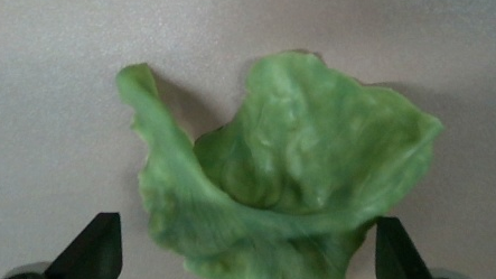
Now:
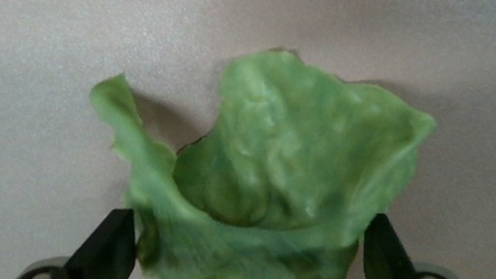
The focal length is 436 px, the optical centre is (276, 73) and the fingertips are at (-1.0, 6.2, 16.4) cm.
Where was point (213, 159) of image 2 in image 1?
[232, 146]
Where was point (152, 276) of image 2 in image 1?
[169, 247]
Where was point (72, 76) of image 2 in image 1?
[92, 63]
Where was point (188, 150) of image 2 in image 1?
[210, 136]
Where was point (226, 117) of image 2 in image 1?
[250, 108]
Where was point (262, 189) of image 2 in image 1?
[277, 177]
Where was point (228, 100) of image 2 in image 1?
[254, 93]
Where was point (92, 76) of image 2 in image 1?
[111, 63]
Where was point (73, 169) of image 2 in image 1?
[92, 150]
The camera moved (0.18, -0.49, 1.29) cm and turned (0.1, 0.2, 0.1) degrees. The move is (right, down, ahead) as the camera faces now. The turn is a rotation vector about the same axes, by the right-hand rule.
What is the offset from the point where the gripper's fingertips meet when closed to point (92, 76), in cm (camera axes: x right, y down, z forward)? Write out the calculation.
Same point in image 1: (111, 63)
Lens distortion: small
Corrected for the turn = (111, 63) rotated by (-0.1, -0.2, -0.1) degrees = (109, 64)
Shift in x = 109 - 92 = 17 px
Pixels from centre = 109 - 276 = -167 px
Depth = (focal length * move right - pixels from centre * move ahead) / shift = (436 * 0.18 - (-167) * 1.29) / 17 = (78.48 - (-215.43)) / 17 = 293.91 / 17 = 17.3 cm
Right of the camera = (x - centre x) * depth / focal length = (92 - 276) * 17.3 / 436 = -7.3 cm
Down from the camera = (y - centre y) * depth / focal length = (76 - 73) * 17.3 / 436 = 0.1 cm
Offset = (right, down, depth) - fingertips = (-7.3, 0.1, 17.3) - (-1.0, 6.2, 16.4) = (-6.3, -6.1, 0.9) cm
Between the fingers? no
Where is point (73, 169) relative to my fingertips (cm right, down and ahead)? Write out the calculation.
Same point in image 1: (92, 150)
Lens distortion: small
Corrected for the turn = (92, 150) rotated by (-0.1, -0.2, -0.1) degrees = (90, 151)
Shift in y = 151 - 169 = -18 px
Pixels from centre = 151 - 73 = 78 px
Depth = (focal length * move down - pixels from centre * move ahead) / shift = (436 * (-0.49) - 78 * 1.29) / (-18) = (-213.64 - 100.62) / (-18) = -314.26 / (-18) = 17.5 cm
Right of the camera = (x - centre x) * depth / focal length = (73 - 276) * 17.5 / 436 = -8.1 cm
Down from the camera = (y - centre y) * depth / focal length = (169 - 73) * 17.5 / 436 = 3.9 cm
Offset = (right, down, depth) - fingertips = (-8.1, 3.9, 17.5) - (-1.0, 6.2, 16.4) = (-7.1, -2.3, 1.1) cm
Between the fingers? no
